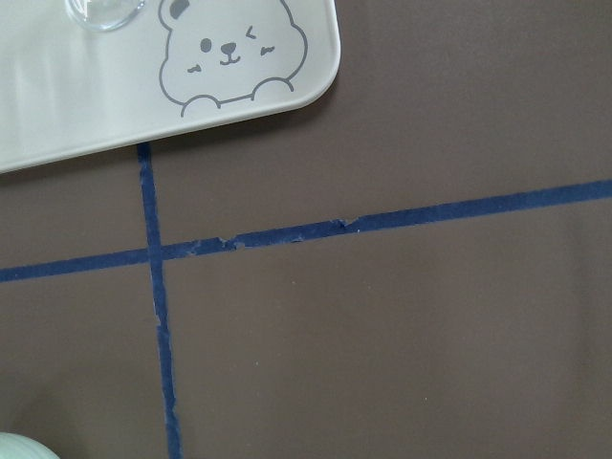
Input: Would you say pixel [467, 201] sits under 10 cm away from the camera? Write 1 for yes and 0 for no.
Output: 0
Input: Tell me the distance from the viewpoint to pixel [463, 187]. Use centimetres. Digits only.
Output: 25.8
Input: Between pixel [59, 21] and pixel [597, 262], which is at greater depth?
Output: pixel [59, 21]
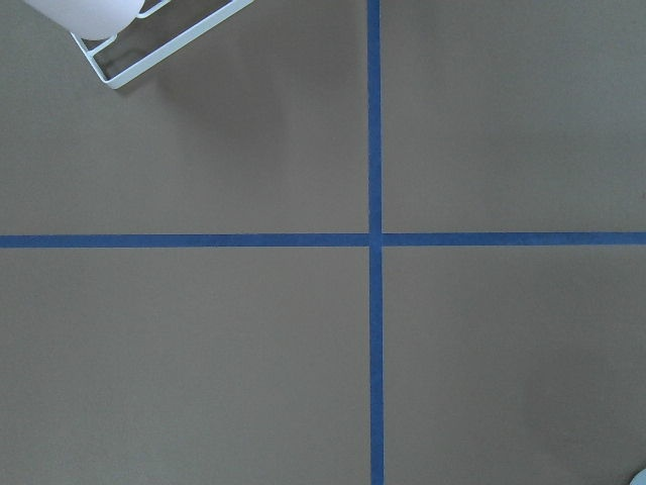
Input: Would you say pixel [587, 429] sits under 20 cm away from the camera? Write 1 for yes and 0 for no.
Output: 0
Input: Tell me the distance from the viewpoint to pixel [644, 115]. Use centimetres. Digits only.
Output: 35.8
